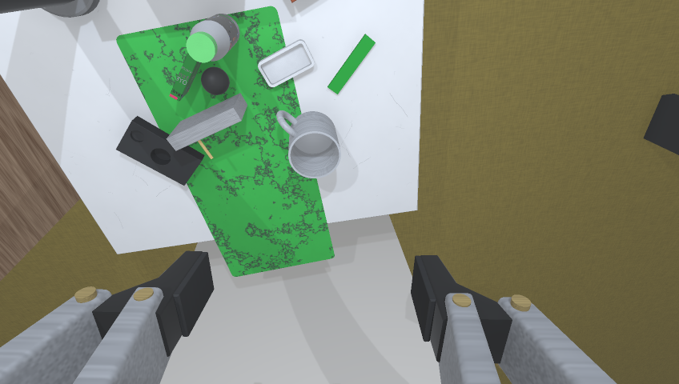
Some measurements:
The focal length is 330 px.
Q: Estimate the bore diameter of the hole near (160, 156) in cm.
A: 3
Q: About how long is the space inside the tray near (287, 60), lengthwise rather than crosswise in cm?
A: 7
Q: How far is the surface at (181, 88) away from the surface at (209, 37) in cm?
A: 14
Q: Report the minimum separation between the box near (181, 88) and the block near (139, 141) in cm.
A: 8
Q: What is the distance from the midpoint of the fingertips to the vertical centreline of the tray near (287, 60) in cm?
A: 4
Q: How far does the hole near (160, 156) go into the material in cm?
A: 2
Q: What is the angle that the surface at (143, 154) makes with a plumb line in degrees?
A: 90
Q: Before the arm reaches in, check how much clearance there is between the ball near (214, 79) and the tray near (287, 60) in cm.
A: 5
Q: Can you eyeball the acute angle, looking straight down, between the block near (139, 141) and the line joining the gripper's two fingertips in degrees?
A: 40
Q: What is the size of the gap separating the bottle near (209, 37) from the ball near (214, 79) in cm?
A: 3
